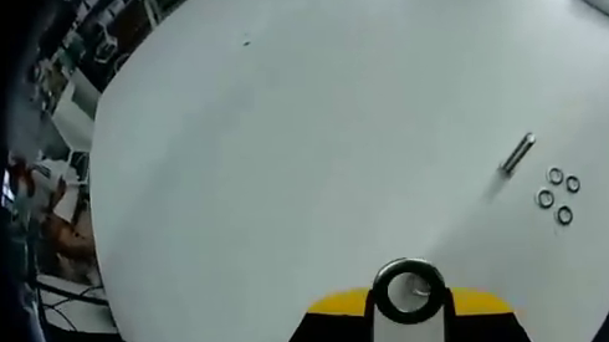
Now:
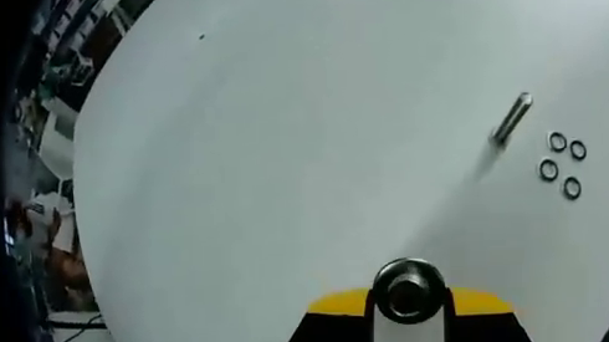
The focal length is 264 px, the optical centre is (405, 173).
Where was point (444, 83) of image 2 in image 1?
[462, 118]
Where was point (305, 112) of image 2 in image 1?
[338, 129]
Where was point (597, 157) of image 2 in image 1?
[589, 191]
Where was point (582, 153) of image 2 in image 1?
[576, 187]
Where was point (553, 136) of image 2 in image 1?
[552, 170]
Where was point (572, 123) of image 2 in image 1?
[571, 161]
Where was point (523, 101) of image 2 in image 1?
[528, 140]
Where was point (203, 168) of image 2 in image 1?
[234, 165]
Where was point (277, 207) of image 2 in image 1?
[306, 209]
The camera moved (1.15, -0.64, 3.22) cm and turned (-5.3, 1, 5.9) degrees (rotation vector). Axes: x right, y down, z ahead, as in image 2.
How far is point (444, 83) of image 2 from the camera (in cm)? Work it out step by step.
Same point in image 1: (462, 118)
Lens distortion: small
With the camera's turn undone = (462, 118) rotated by (5.3, -1, -5.9) degrees = (451, 87)
Parallax in x = 451 − 444 = 7 px, too small to triangulate
Depth by eye ≈ 21.7 cm
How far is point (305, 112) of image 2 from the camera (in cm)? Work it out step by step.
Same point in image 1: (338, 129)
Lens distortion: too large to triangulate
Depth by eye ≈ 21.6 cm
